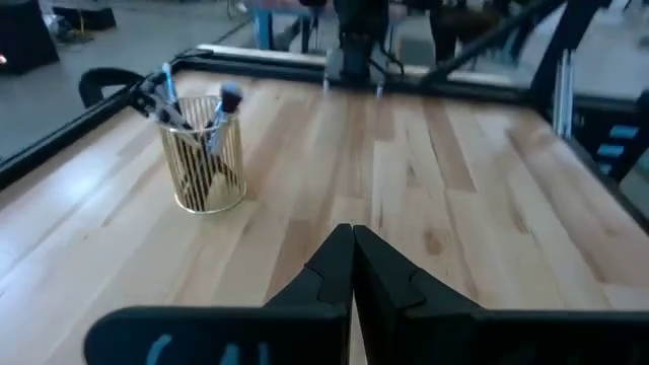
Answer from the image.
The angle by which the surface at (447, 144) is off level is 0°.
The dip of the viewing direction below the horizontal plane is 38°.
